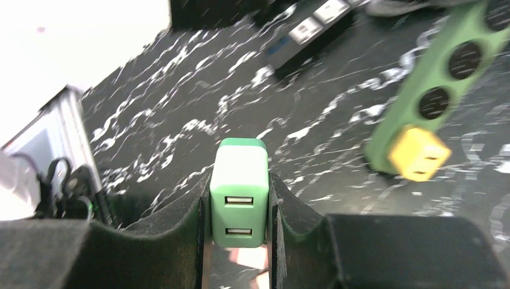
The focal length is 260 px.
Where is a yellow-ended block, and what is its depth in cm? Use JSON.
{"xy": [418, 155], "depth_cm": 25.6}
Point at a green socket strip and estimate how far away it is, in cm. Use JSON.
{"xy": [471, 38], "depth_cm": 22.9}
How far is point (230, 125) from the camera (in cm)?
43.5
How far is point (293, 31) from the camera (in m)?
0.409
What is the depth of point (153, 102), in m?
0.508
